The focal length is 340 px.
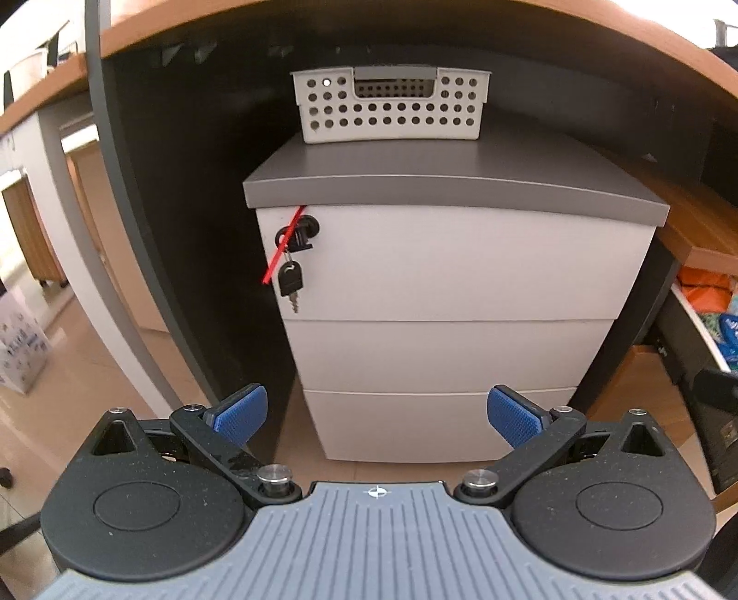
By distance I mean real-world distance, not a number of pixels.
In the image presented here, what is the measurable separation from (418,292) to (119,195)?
0.286m

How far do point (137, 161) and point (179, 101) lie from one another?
0.278ft

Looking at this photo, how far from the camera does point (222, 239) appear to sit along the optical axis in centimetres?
40.0

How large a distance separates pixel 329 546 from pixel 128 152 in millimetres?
324

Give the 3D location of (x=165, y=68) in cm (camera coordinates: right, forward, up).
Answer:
(-20.2, 23.3, 23.3)

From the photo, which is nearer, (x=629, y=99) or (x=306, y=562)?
(x=306, y=562)

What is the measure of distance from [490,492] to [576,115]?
82.6 centimetres

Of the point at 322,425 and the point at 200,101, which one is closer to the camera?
the point at 200,101

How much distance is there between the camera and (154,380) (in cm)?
43.7

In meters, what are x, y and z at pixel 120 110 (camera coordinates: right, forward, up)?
(-0.215, 0.200, 0.166)

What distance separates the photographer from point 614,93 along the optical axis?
52.8 centimetres

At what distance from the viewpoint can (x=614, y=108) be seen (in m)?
0.550

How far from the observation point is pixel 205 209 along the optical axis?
0.356 meters

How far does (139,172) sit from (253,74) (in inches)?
10.20

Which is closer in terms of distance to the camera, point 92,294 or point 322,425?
point 92,294

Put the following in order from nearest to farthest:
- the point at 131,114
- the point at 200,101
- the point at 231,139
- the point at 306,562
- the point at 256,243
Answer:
the point at 306,562 → the point at 131,114 → the point at 200,101 → the point at 231,139 → the point at 256,243

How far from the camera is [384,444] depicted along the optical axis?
486 mm

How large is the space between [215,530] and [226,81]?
0.454 meters

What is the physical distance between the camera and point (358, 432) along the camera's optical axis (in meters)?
0.466

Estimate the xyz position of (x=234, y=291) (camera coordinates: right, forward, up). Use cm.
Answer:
(-18.7, 44.5, 1.7)

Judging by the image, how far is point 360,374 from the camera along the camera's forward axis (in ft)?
1.249

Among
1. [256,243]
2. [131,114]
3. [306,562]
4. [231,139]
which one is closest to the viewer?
[306,562]

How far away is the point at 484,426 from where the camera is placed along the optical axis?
1.426 ft
